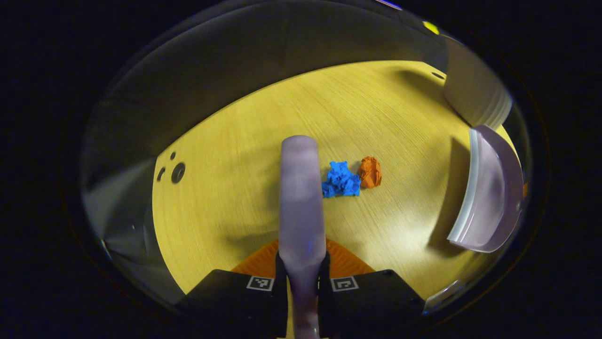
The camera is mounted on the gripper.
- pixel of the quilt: quilt not found
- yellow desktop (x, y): 235,202
